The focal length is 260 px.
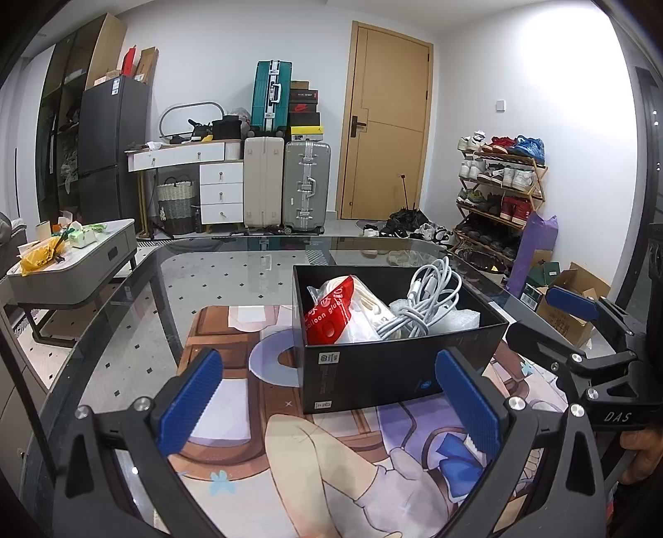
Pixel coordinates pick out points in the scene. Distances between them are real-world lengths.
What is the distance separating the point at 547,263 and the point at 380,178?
70.85 inches

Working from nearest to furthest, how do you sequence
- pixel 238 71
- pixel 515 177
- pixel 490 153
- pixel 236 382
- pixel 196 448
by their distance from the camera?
pixel 196 448, pixel 236 382, pixel 515 177, pixel 490 153, pixel 238 71

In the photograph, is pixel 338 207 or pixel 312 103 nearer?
pixel 312 103

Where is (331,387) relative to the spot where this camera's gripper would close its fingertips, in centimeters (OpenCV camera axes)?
(0.2, 4.3, 3.4)

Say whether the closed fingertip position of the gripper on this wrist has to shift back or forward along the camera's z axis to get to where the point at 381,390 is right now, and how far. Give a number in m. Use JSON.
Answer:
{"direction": "forward", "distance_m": 0.047}

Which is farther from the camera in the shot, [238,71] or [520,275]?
[238,71]

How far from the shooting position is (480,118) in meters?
1.577

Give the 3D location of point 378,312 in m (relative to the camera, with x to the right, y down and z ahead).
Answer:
(0.040, 0.031, 0.208)

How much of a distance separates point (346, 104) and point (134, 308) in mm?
2422

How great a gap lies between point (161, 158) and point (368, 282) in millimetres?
1998

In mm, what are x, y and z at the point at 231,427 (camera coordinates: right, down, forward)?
(-74, 114, 155)

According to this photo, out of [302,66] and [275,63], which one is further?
[302,66]

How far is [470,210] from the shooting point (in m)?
1.618

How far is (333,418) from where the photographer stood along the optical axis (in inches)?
6.91

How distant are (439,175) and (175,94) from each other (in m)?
2.691

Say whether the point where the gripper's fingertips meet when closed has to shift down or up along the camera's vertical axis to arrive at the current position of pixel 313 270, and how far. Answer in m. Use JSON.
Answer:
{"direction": "up", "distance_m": 0.040}

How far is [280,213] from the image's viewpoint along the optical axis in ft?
6.305

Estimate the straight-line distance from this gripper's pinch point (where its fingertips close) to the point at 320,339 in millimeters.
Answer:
50

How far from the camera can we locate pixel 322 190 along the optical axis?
187.9 centimetres

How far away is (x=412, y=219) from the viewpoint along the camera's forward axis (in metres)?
2.277

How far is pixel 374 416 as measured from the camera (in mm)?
179

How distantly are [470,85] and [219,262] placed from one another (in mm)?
2508

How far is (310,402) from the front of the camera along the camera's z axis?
0.557 ft

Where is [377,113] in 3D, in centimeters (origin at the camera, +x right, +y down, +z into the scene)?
(46.4, -157.8, 209.4)

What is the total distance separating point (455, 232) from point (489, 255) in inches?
31.15

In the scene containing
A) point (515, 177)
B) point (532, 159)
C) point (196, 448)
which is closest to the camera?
point (196, 448)

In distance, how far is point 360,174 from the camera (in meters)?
2.363
